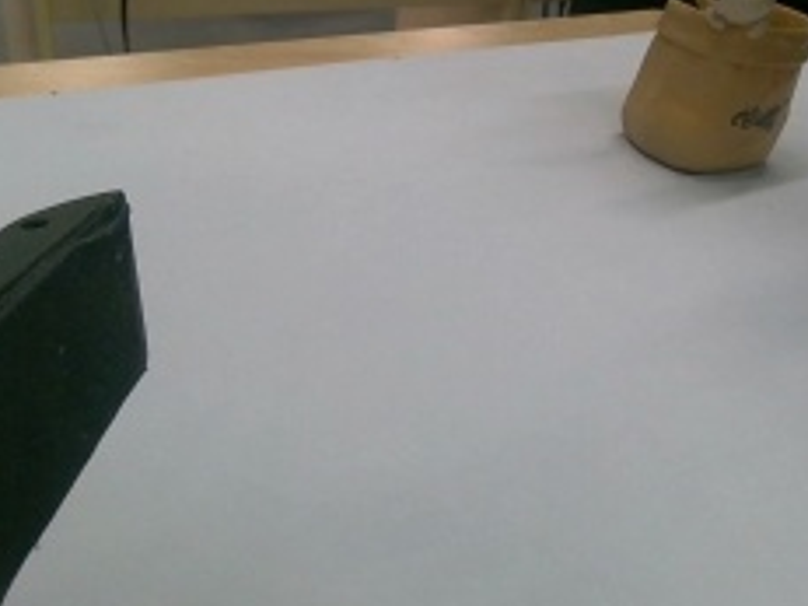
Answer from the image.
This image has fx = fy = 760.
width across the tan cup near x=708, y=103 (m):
0.075
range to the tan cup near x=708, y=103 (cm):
36.9
